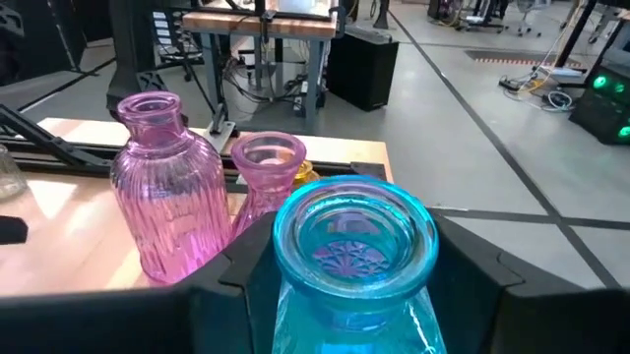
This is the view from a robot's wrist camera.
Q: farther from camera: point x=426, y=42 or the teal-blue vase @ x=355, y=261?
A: Point x=426, y=42
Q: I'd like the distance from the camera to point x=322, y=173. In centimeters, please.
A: 55.4 cm
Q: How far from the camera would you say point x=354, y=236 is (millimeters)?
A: 101 mm
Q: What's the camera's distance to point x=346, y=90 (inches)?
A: 110.9 in
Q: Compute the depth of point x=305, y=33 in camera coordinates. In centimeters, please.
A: 158.0 cm
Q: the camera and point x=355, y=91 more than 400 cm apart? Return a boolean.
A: False
